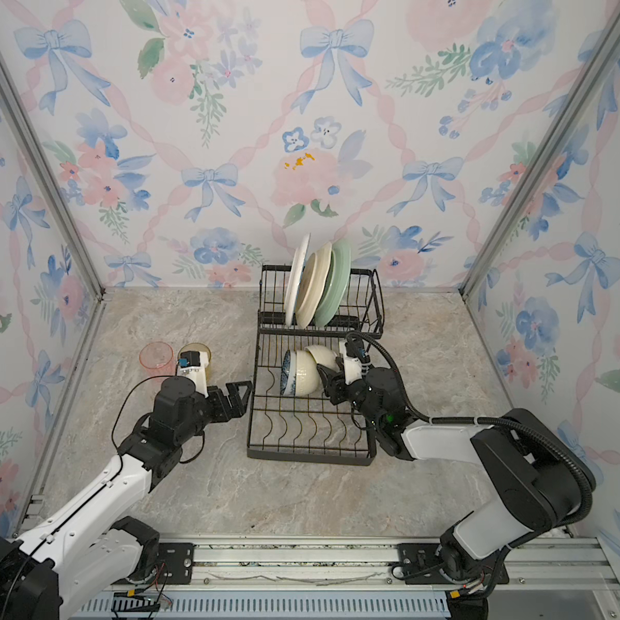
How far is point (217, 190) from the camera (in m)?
1.01
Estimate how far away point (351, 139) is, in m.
0.92
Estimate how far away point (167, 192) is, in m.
1.01
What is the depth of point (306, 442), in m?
0.90
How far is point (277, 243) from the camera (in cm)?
113.5
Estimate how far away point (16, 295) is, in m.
0.86
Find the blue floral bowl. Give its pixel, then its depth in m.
(288, 380), 0.906 m
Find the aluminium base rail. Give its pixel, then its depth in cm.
(553, 563), 77.3 cm
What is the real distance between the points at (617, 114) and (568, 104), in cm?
10.5
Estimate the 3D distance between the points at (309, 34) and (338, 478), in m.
0.93
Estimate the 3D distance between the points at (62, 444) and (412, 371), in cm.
91.0
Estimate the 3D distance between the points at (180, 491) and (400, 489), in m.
0.49
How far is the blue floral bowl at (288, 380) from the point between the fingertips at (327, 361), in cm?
10.3
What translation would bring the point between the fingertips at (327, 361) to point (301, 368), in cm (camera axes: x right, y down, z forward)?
-6.2, 1.4, -1.2
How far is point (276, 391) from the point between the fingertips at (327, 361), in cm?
16.1
